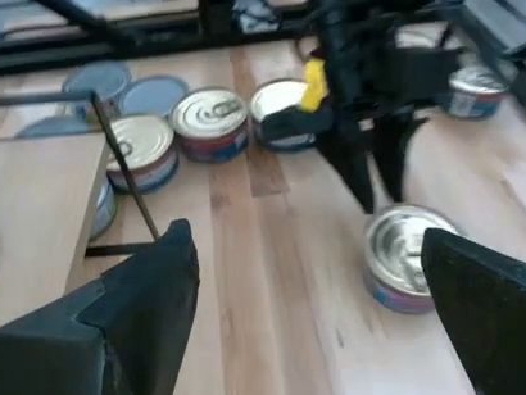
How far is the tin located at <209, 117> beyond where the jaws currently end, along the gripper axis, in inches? 13.7 in
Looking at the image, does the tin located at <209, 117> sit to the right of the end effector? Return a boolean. false
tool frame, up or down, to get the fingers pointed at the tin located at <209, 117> down
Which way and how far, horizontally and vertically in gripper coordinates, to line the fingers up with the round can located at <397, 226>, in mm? right by 89 mm, down by 110 mm
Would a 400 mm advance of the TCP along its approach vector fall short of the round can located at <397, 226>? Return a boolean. false
